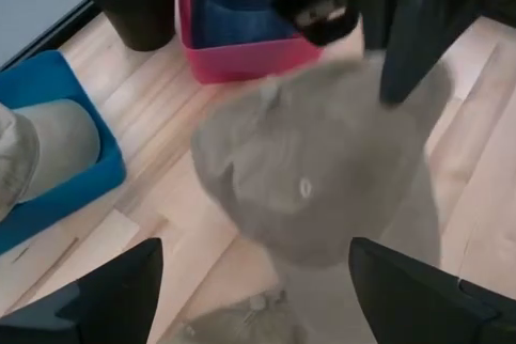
**Question:** Forward distance along the approach axis, fingertips to the pink bin at 244,62?
**Answer:** 37.7 cm

